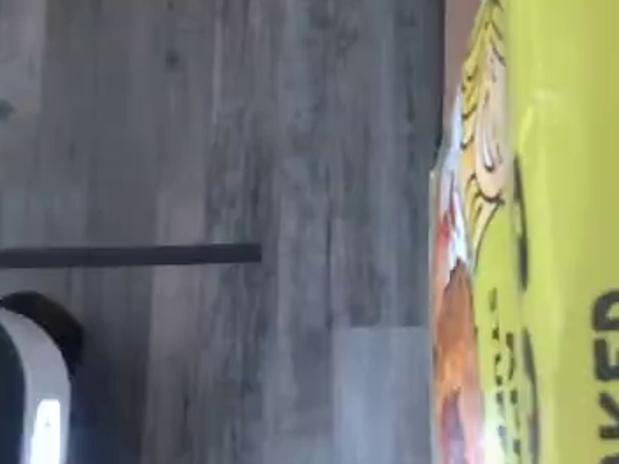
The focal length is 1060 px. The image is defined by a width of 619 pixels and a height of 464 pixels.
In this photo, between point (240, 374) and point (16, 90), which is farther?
point (16, 90)

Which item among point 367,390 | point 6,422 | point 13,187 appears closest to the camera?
point 6,422

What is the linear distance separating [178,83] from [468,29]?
293mm

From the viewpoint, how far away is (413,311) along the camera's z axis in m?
1.007

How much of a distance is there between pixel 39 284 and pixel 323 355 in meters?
0.277

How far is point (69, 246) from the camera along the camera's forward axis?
1047 millimetres

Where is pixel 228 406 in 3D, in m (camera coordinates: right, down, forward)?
(-0.074, 0.162, 1.005)

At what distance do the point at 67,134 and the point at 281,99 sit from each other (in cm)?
21.0

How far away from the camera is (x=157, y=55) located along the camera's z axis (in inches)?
42.38

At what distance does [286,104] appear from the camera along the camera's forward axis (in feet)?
3.463

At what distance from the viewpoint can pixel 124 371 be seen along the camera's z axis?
1.019 metres

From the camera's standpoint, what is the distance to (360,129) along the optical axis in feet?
3.428

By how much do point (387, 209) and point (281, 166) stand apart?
11.2cm

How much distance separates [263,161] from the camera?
3.434ft

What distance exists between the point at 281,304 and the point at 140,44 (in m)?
0.298

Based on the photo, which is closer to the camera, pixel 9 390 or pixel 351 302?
pixel 9 390

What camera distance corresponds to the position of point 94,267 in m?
1.041

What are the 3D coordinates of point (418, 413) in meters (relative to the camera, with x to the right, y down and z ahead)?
(0.102, 0.169, 0.989)

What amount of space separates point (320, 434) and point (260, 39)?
1.288 ft

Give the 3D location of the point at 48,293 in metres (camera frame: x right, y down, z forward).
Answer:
(-0.245, 0.058, 1.040)

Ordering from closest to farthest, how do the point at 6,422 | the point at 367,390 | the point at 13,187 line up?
1. the point at 6,422
2. the point at 367,390
3. the point at 13,187

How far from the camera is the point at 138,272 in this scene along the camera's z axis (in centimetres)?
103.6
